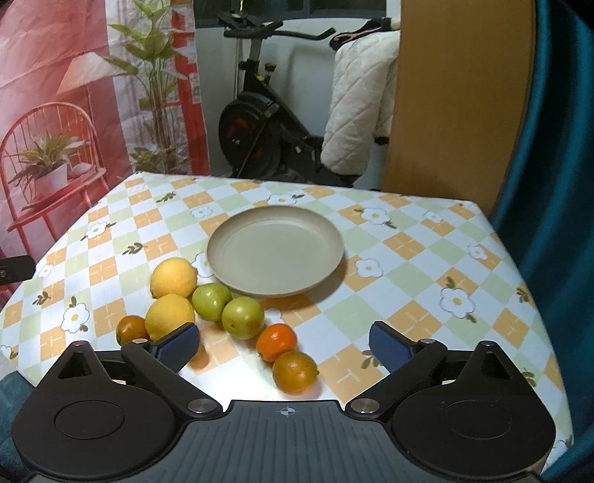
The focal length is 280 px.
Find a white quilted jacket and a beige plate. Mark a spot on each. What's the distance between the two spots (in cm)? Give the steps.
White quilted jacket: at (364, 86), depth ~ 67.4 cm
Beige plate: at (267, 250), depth ~ 41.3 cm
Offset in the image plane ~ 55.7 cm
Depth offset = 67.4 - 41.3 = 26.1 cm
Straight-line distance = sqrt(offset in the image plane**2 + depth offset**2) = sqrt(55.7**2 + 26.1**2) = 61.5 cm
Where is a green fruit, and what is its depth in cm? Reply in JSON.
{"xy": [211, 297], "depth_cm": 30.6}
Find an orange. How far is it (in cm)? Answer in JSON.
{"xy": [277, 339], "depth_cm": 27.5}
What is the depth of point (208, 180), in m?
0.62
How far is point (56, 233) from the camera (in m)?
0.80
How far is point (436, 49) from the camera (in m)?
0.40
